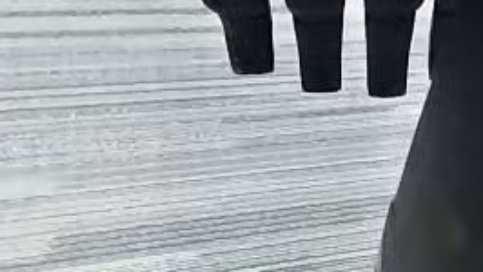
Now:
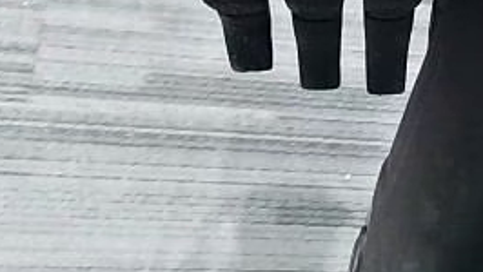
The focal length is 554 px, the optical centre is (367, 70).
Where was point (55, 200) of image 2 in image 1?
out of view
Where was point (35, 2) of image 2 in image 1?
out of view
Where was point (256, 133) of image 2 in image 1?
out of view
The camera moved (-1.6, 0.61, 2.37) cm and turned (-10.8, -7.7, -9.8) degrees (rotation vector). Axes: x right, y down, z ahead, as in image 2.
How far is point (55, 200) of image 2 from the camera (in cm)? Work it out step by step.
Match in image 1: out of view, so can't triangulate
Depth by eye ≈ 51.6 cm
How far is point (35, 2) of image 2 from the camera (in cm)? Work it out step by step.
Match in image 1: out of view, so can't triangulate
Depth by eye ≈ 57.2 cm
